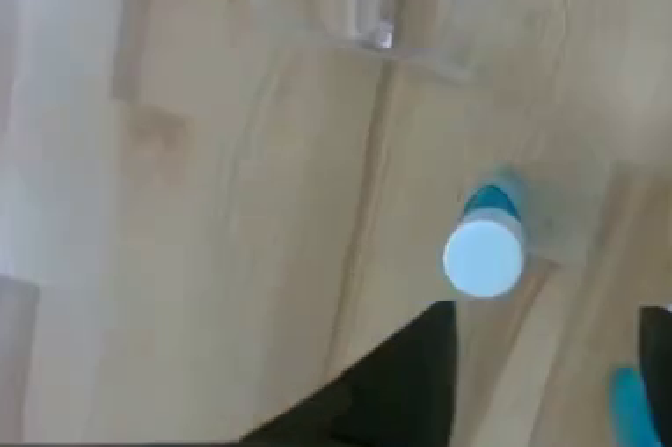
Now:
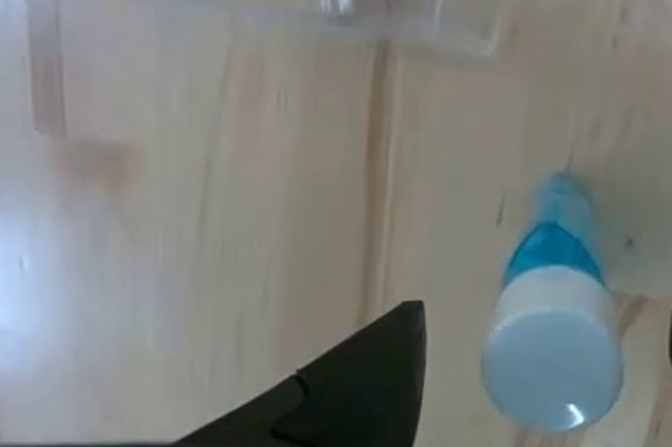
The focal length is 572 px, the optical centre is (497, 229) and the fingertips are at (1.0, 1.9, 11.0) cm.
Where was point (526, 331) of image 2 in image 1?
[473, 240]
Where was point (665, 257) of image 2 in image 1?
[573, 234]
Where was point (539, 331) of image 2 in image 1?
[480, 241]
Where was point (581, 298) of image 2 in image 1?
[506, 226]
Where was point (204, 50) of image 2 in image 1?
[255, 53]
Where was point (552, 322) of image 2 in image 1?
[489, 236]
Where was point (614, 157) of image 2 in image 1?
[543, 162]
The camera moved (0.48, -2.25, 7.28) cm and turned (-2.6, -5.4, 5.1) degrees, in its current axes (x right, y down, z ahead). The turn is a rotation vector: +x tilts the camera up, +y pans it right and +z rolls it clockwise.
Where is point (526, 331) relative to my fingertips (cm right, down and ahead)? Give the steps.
Same point in image 1: (473, 240)
Lens distortion: small
Corrected for the turn = (473, 240) rotated by (2.6, 5.4, -5.1) degrees = (527, 214)
Disparity in y = 214 - 331 = -117 px
Pixels from centre = 214 - 229 = -15 px
Depth = (focal length * move down - pixels from centre * move ahead) / disparity = (572 * (-2.25) - (-15) * 7.28) / (-117) = (-1287 - (-109.2)) / (-117) = -1177.8 / (-117) = 10.1 cm
Right of the camera = (x - centre x) * depth / focal length = (526 - 497) * 10.1 / 572 = 0.5 cm
Down from the camera = (y - centre y) * depth / focal length = (331 - 229) * 10.1 / 572 = 1.8 cm
Offset = (right, down, depth) - fingertips = (0.5, 1.8, 10.1) - (1.0, 1.9, 11.0) = (-0.5, -0.1, -0.9) cm
If I closed now, would that point be between the fingertips? yes
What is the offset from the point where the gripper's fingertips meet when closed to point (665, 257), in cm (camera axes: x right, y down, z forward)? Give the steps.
Same point in image 1: (573, 234)
Lens distortion: small
Corrected for the turn = (573, 234) rotated by (2.6, 5.4, -5.1) degrees = (628, 199)
Disparity in y = 199 - 257 = -58 px
Pixels from centre = 199 - 229 = -30 px
Depth = (focal length * move down - pixels from centre * move ahead) / disparity = (572 * (-2.25) - (-30) * 7.28) / (-58) = (-1287 - (-218.4)) / (-58) = -1068.6 / (-58) = 18.4 cm
Right of the camera = (x - centre x) * depth / focal length = (665 - 497) * 18.4 / 572 = 5.4 cm
Down from the camera = (y - centre y) * depth / focal length = (257 - 229) * 18.4 / 572 = 0.9 cm
Offset = (right, down, depth) - fingertips = (5.4, 0.9, 18.4) - (1.0, 1.9, 11.0) = (4.4, -1.0, 7.4) cm
If I closed now, would that point be between the fingertips? no
